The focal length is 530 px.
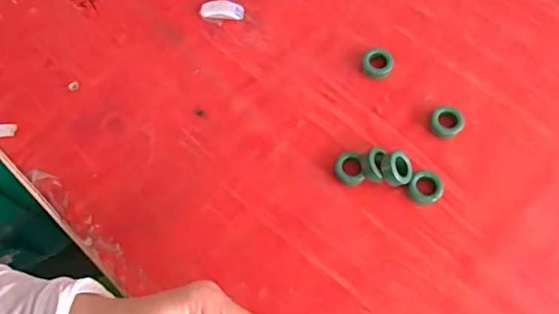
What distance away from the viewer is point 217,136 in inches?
20.11

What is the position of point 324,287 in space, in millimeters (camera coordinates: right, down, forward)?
(39, 113, 456)

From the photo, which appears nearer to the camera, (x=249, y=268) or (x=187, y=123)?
(x=249, y=268)

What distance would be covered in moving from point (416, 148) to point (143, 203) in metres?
0.26

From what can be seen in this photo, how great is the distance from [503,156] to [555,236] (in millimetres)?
85

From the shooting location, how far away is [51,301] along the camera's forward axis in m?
0.35

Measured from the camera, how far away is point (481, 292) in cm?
45.2

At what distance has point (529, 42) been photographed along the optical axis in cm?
55.7

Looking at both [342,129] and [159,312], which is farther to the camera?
[342,129]

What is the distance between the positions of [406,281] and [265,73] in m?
0.24

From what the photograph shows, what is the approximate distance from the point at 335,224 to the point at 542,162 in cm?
20.7

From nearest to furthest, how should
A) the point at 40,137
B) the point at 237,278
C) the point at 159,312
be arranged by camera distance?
the point at 159,312 → the point at 237,278 → the point at 40,137

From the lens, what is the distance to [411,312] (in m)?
0.44

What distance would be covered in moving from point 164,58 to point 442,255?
0.33 m

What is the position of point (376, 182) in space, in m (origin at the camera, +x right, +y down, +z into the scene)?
(0.089, 0.023, 0.484)

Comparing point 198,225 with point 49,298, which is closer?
point 49,298

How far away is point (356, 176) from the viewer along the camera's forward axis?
0.48m

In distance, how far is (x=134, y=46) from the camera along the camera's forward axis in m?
0.55

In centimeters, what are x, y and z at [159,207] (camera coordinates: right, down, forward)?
(-10.9, 4.6, 48.0)

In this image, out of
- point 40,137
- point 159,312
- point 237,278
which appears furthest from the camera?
point 40,137

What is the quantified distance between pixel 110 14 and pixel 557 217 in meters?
0.49

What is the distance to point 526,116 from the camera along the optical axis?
0.52m

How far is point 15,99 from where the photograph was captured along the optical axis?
52.0cm
